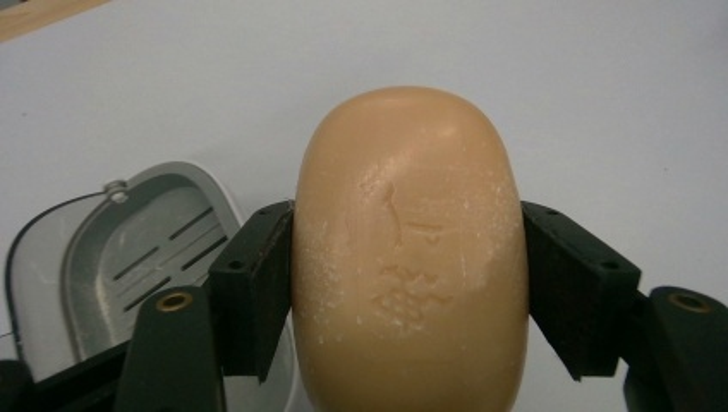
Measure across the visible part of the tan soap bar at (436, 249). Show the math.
Actual size ≈ 5.1 cm
Edge pixels: (292, 249), (524, 249)
Size in pixels = 524 - 292 = 232 px
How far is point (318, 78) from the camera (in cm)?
25.1
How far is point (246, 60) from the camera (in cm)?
26.0
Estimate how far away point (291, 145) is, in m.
0.229
